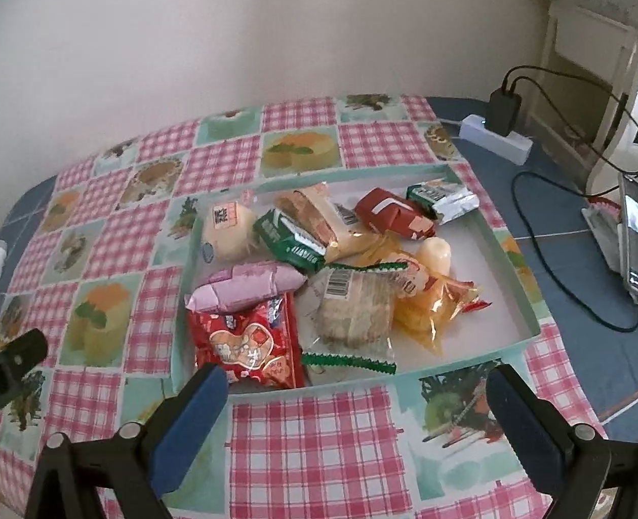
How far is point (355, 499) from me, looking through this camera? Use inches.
6.1in

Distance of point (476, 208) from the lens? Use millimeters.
285mm

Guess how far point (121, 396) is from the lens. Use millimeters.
226mm

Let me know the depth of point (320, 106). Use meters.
0.487m

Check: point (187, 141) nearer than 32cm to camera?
no

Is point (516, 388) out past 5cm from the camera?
yes

